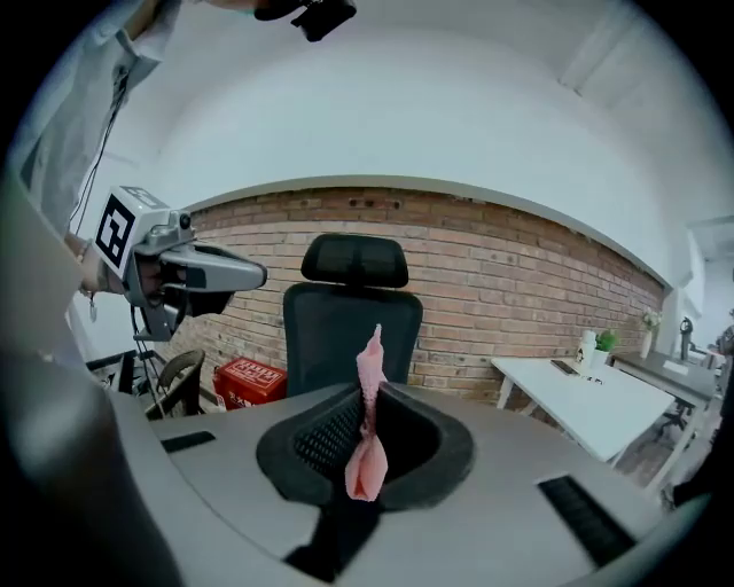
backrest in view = YES.
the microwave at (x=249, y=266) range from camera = Not visible.
